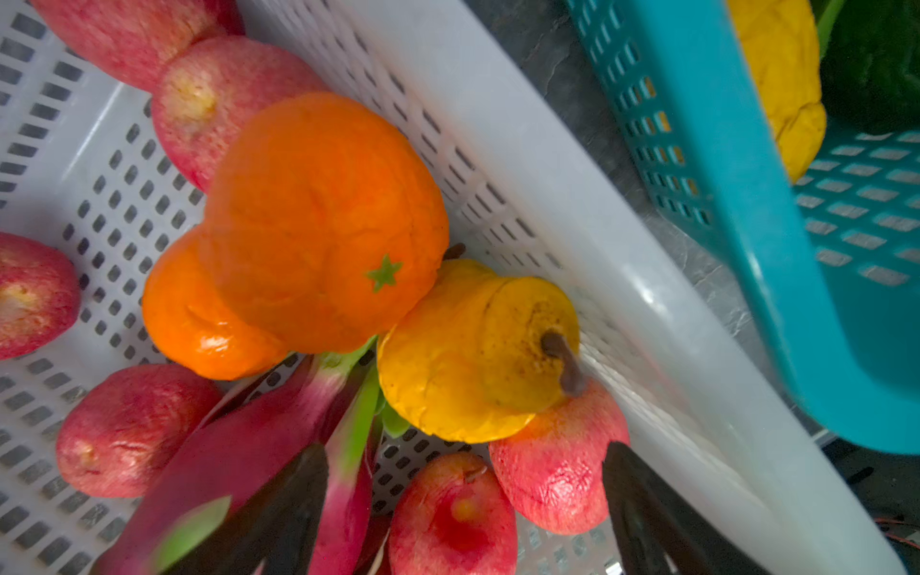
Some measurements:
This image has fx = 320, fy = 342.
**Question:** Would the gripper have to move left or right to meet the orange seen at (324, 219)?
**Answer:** left

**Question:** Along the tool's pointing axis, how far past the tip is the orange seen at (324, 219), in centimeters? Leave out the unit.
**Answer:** 0.7

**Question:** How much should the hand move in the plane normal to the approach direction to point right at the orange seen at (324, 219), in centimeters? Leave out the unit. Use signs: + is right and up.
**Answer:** -3.0, 6.6

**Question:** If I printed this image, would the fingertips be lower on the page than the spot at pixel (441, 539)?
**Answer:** no

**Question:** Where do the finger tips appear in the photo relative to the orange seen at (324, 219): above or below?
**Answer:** below

